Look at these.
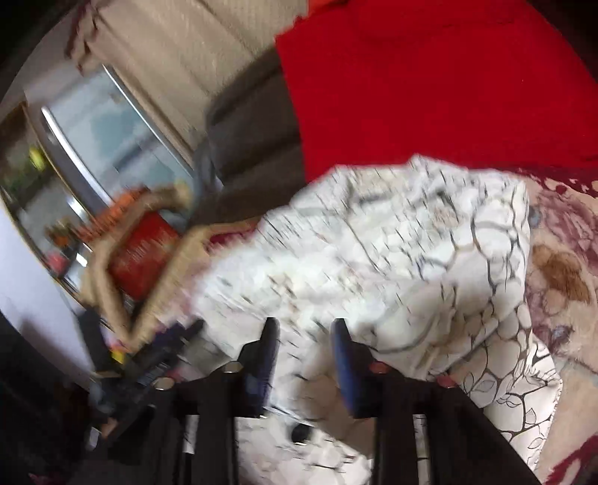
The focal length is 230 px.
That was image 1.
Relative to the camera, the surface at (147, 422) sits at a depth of 0.049 m.
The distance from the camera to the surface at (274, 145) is 0.604 m.
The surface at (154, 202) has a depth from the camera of 0.697 m.
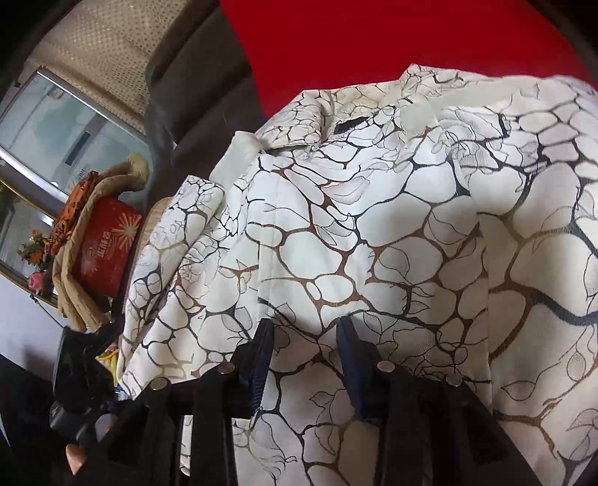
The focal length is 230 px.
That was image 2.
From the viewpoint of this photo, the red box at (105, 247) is 0.539 m away.
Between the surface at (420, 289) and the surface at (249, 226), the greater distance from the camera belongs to the surface at (249, 226).
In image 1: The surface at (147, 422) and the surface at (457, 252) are 0.235 m apart.
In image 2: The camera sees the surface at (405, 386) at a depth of 0.065 m.
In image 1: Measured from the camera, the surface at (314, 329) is 0.203 m away.
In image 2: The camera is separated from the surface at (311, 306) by 0.132 m.
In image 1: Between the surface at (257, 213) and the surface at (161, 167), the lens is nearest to the surface at (257, 213).
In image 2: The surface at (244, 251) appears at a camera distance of 0.164 m.
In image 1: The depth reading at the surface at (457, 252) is 0.171 m.
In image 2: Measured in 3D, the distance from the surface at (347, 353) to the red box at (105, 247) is 0.798 m.
